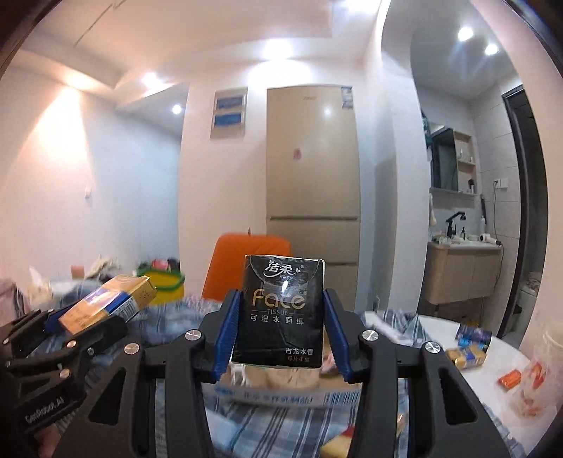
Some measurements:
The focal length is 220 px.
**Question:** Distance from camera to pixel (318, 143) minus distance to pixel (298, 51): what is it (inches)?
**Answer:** -11.9 inches

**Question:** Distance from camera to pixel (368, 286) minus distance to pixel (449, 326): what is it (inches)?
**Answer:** 50.6 inches

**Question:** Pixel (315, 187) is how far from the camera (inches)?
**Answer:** 44.7 inches

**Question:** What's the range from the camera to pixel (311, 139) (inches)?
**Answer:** 43.6 inches

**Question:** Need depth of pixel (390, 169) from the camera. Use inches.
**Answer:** 48.8 inches

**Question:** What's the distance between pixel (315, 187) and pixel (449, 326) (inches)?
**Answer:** 36.4 inches

